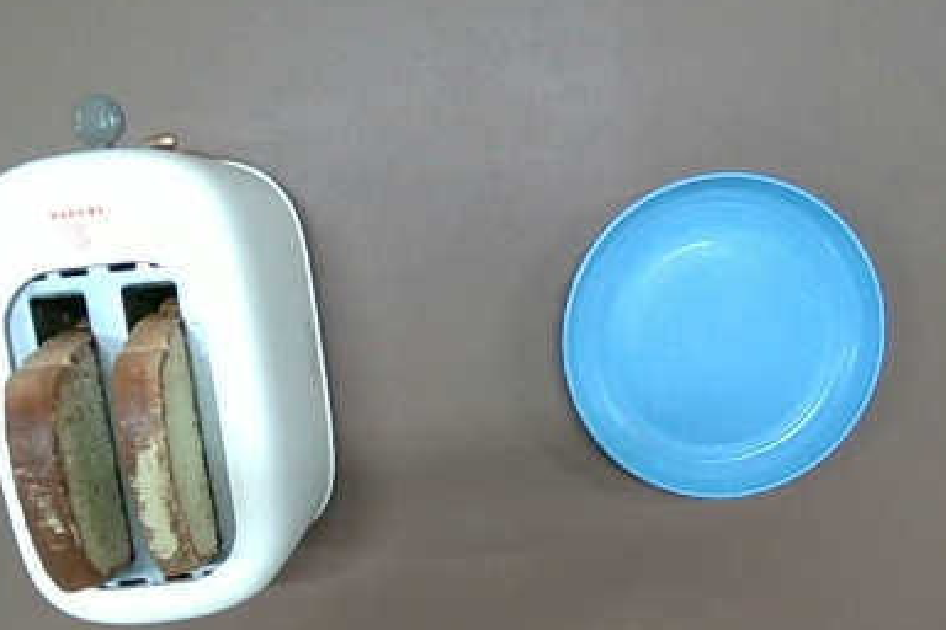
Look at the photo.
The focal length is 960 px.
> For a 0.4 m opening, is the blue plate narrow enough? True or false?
True
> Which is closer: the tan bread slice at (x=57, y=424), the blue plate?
tan bread slice
